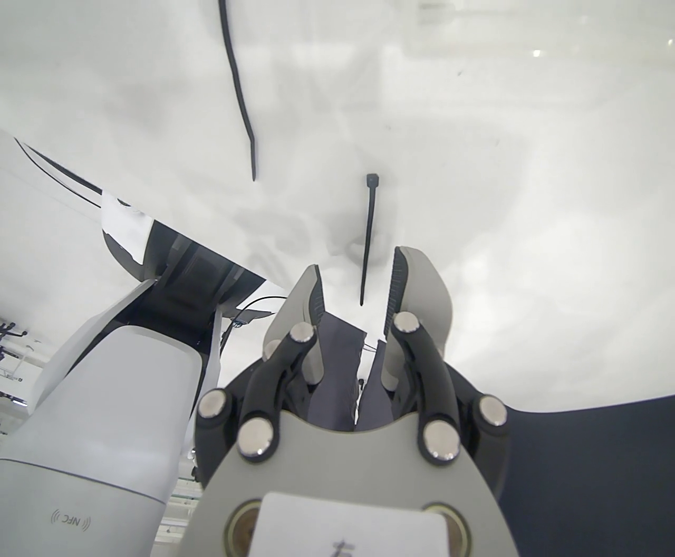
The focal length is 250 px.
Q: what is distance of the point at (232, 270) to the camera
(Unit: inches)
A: ~29.1in
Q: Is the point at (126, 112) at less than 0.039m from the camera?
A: no
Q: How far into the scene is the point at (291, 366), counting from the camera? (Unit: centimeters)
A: ~7.7cm
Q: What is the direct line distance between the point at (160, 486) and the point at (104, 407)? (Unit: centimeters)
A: ~12.7cm
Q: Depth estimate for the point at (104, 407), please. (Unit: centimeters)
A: ~28.3cm
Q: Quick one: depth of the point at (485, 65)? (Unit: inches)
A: ~2.8in
